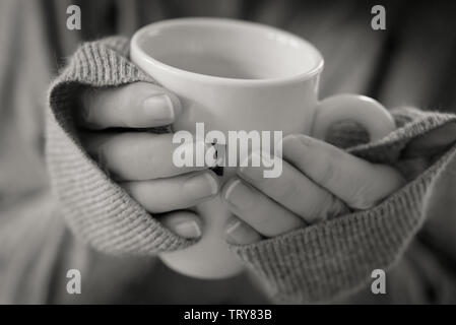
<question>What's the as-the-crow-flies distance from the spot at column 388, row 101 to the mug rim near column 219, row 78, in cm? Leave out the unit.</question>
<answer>17.0</answer>
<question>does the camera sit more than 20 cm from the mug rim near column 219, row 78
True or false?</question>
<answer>true</answer>
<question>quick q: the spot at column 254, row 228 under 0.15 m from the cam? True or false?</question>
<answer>false</answer>
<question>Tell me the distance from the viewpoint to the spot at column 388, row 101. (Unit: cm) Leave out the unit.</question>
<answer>42.6</answer>
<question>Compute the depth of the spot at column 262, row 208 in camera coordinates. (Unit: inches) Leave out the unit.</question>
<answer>12.5</answer>
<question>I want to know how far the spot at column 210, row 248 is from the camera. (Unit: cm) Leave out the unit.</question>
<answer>33.1</answer>
